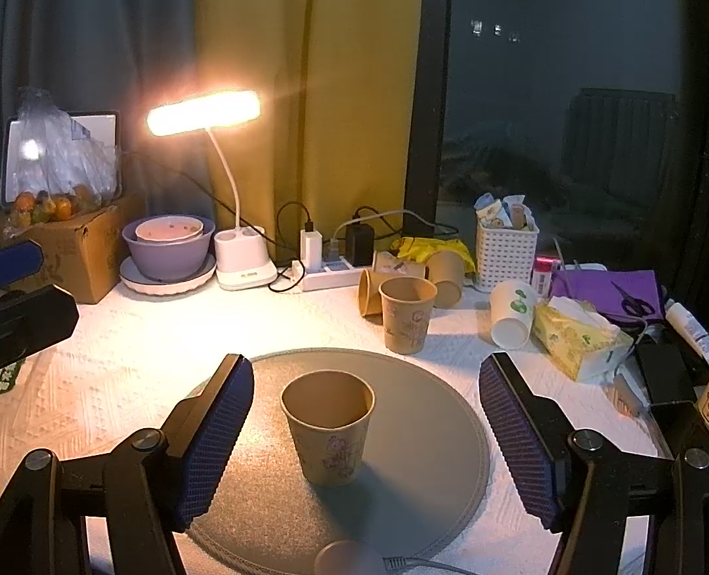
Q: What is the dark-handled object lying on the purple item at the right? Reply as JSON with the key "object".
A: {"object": "scissors"}
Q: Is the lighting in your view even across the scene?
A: No, it's brightest at the left.
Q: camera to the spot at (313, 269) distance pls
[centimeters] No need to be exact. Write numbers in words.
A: Sixty-seven centimetres
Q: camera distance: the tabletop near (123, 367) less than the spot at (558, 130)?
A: Yes
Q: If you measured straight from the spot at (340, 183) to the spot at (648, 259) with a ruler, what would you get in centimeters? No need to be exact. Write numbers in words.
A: Ninety-eight centimetres
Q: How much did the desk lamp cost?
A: I can't tell the lamp's price from this photo.
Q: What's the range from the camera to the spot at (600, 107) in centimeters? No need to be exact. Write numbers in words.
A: Seventy-six centimetres
